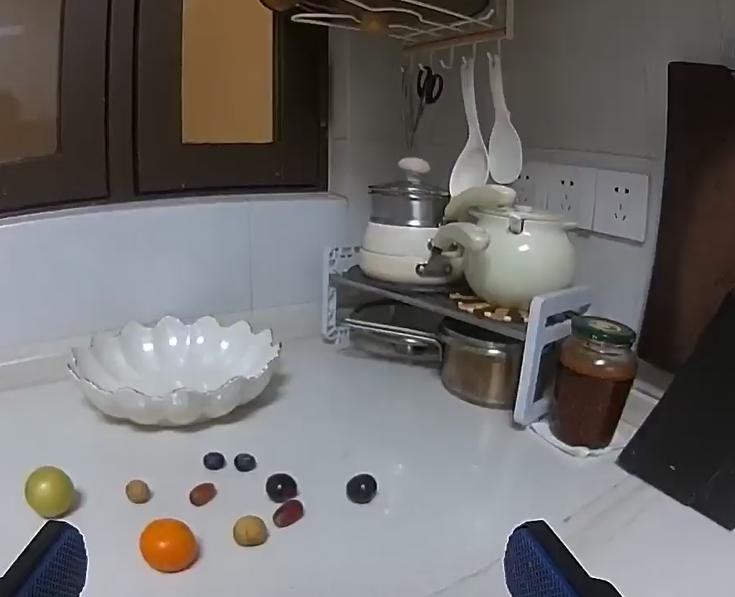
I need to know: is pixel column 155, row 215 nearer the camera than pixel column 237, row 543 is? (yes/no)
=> no
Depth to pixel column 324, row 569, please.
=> about 14.2in
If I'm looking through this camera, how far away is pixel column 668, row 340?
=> about 22.6in
